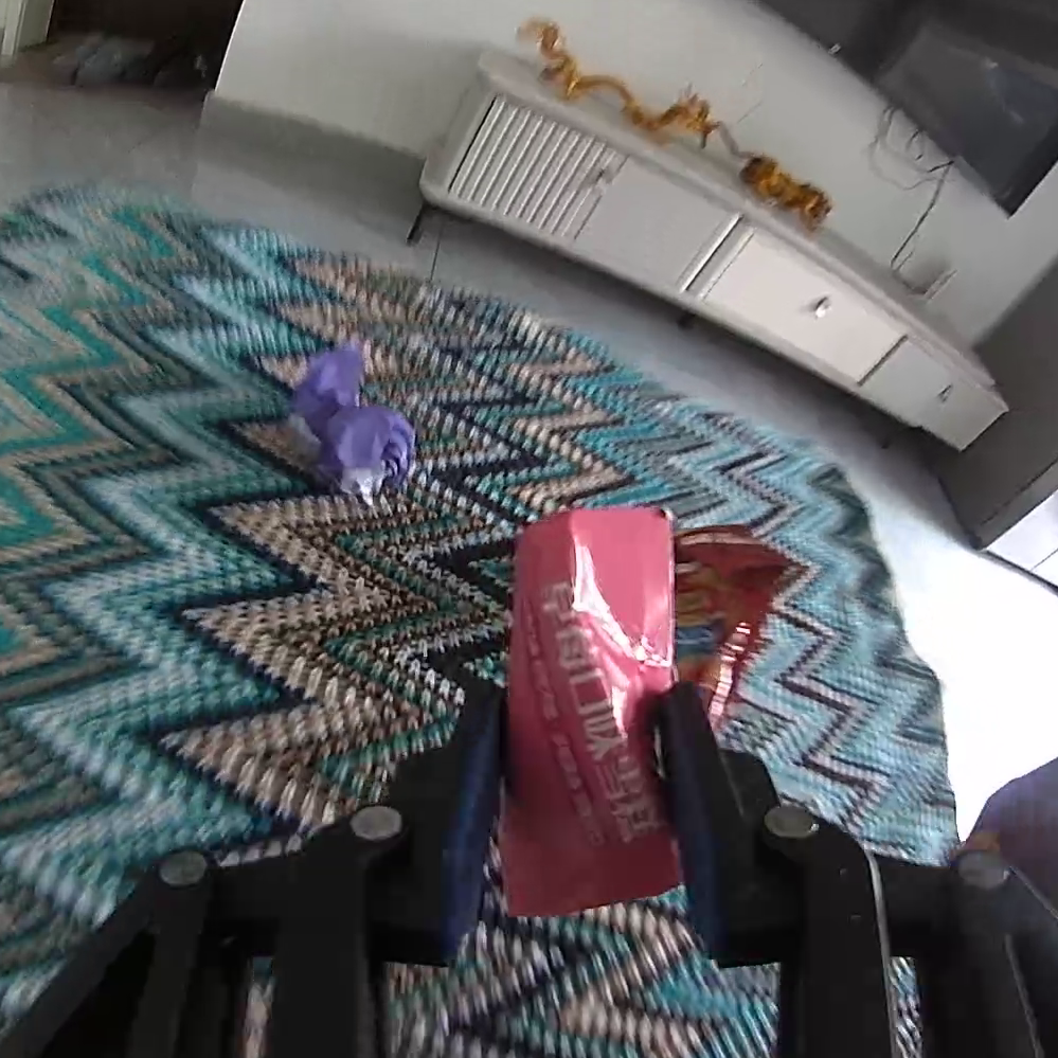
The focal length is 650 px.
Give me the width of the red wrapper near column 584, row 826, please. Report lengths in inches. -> 1.0
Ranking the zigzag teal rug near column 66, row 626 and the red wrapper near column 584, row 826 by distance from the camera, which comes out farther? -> zigzag teal rug
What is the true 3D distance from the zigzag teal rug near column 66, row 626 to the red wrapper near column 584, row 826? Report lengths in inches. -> 6.6
